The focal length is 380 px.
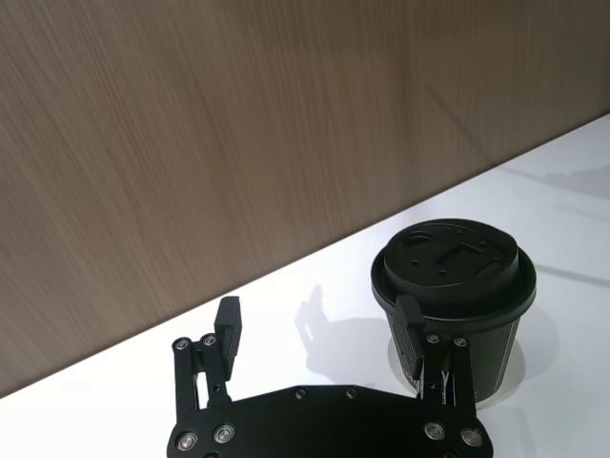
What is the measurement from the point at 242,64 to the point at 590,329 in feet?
1.131

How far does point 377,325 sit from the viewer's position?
0.323 m

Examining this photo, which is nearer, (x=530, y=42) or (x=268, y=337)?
(x=268, y=337)

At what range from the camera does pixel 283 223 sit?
40.1 cm

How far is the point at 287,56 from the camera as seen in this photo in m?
0.346

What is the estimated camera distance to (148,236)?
34.0 cm

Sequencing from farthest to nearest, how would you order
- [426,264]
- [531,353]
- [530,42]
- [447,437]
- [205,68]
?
[530,42] → [205,68] → [531,353] → [426,264] → [447,437]

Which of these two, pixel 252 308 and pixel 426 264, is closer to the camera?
pixel 426 264

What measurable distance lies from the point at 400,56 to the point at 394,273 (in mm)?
293

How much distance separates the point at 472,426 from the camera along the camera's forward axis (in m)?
0.111

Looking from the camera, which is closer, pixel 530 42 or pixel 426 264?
pixel 426 264

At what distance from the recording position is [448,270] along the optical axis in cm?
19.5

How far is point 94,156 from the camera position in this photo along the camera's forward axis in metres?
0.301

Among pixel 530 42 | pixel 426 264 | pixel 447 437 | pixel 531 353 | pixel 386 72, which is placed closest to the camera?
pixel 447 437

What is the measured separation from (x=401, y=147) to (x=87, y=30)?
1.070 ft

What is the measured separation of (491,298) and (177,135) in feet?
0.889

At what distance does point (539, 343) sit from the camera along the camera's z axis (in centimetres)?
26.7

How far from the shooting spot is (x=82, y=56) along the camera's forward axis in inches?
10.92

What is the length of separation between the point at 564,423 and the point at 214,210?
307mm

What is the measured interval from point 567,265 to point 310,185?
0.251 m

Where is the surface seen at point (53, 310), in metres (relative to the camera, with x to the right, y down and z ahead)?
(-0.219, 0.076, 0.322)

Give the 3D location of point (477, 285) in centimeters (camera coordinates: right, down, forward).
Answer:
(8.4, 3.1, 18.5)

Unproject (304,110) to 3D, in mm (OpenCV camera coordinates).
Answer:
(-2, -111, 371)
